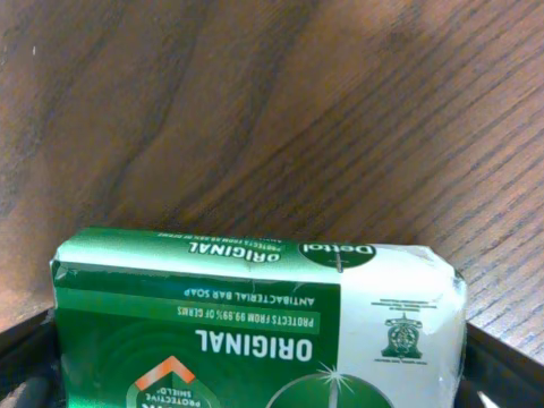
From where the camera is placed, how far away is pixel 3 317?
0.356ft

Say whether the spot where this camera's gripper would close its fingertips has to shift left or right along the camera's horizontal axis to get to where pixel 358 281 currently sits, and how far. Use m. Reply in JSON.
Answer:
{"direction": "right", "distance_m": 0.022}

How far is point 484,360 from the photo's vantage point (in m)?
0.07

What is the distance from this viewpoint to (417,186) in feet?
0.31

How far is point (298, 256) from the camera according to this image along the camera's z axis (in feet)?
0.25

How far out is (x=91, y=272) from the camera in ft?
0.24

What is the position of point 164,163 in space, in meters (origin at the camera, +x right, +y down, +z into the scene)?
(-0.029, -0.011, 0.096)

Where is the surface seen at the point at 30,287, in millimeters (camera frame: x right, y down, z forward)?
(-73, 25, 106)

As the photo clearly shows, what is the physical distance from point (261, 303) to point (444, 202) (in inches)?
2.14

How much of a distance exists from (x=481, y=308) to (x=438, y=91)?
2.23 inches

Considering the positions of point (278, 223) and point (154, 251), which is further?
point (278, 223)

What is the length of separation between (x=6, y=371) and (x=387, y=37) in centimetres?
10.5

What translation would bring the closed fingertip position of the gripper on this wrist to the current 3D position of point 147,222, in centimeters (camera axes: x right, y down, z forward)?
(-2.8, -2.9, 0.5)

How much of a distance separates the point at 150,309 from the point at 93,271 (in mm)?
14

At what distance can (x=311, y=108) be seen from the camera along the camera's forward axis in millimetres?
91

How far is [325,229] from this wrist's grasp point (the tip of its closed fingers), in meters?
0.03

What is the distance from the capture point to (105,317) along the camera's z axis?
73mm

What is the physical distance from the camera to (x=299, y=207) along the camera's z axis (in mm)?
96

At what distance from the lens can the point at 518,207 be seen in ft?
0.30

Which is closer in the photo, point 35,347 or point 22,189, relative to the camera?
point 35,347

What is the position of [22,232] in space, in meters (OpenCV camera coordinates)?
(-0.073, 0.008, 0.103)

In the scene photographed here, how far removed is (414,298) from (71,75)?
97mm

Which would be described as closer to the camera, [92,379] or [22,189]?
[92,379]

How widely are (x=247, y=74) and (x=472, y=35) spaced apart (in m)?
0.05
